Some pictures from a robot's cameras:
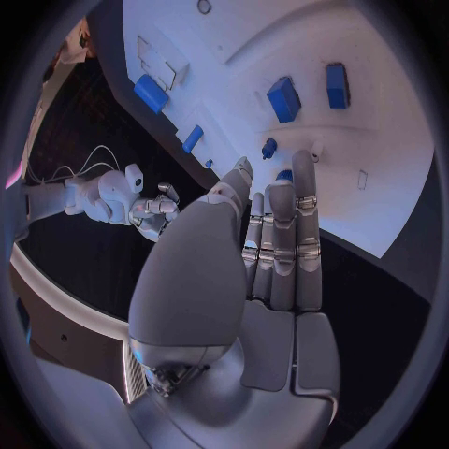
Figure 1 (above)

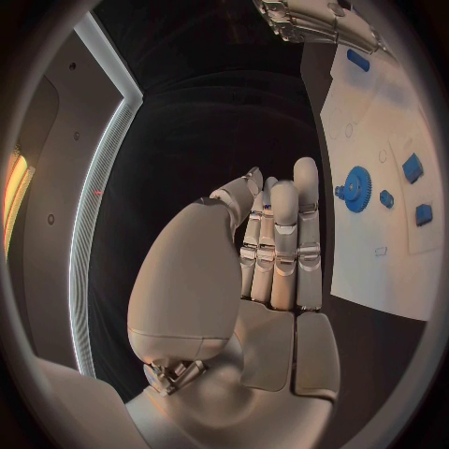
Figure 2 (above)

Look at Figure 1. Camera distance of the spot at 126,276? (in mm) 675 mm
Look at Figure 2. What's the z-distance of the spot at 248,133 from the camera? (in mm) 613 mm
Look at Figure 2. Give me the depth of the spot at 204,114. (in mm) 721 mm
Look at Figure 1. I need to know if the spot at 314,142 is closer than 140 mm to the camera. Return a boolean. true
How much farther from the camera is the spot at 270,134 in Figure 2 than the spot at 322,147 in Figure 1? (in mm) 496 mm
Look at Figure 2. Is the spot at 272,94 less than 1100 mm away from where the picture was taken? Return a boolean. true
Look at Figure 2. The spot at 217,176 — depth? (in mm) 610 mm
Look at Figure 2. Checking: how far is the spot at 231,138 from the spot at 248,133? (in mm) 95 mm
